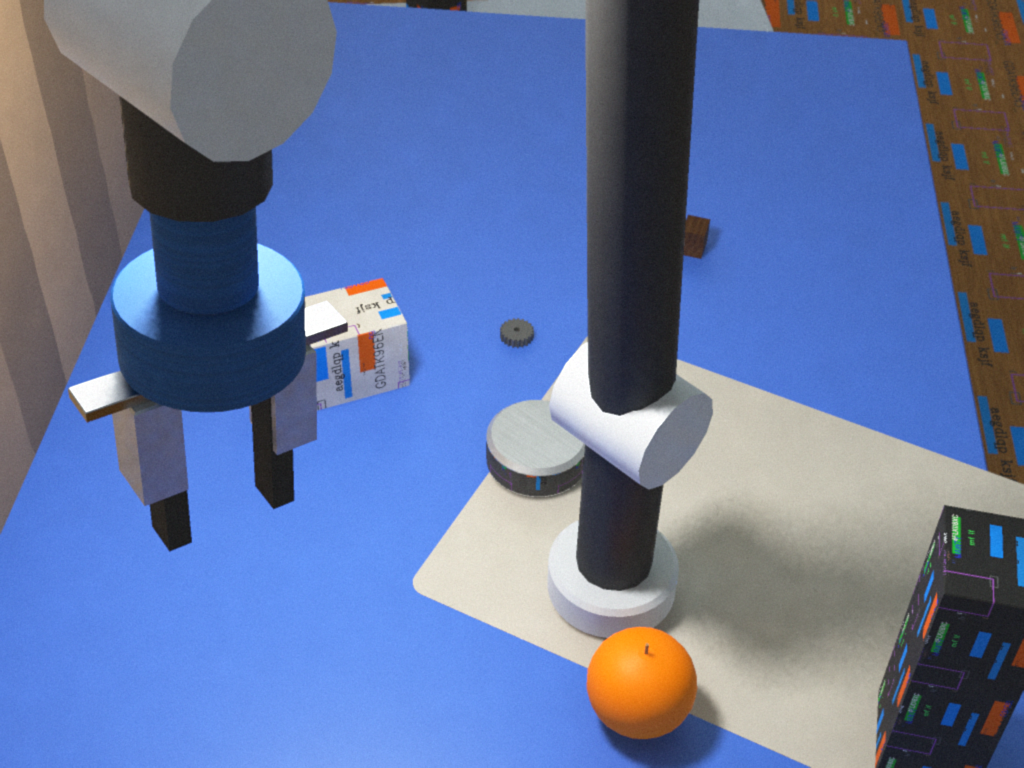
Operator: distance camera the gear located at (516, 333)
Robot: around 131.7 cm
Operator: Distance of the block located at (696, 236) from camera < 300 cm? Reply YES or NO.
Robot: YES
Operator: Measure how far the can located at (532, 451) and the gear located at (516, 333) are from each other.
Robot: around 17.2 cm
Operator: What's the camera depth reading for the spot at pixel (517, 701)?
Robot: around 105.2 cm
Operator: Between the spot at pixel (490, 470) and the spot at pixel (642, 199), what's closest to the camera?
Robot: the spot at pixel (642, 199)
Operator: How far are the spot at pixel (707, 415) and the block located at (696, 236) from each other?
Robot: around 44.7 cm
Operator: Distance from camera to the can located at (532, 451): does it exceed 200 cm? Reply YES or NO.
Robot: NO
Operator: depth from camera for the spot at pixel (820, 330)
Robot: around 134.2 cm
